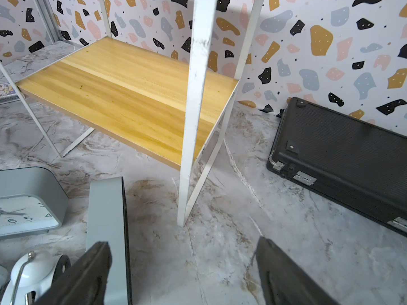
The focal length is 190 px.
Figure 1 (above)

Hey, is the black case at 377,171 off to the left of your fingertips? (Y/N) N
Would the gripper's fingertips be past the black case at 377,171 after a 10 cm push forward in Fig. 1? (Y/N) N
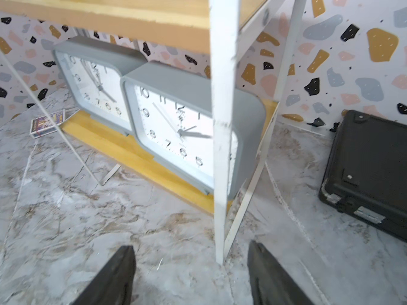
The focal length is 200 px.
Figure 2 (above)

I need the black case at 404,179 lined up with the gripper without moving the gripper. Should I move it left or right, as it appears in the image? Left
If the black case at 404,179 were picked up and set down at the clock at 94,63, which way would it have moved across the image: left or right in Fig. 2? Left
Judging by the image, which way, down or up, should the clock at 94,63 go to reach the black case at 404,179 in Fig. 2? Down
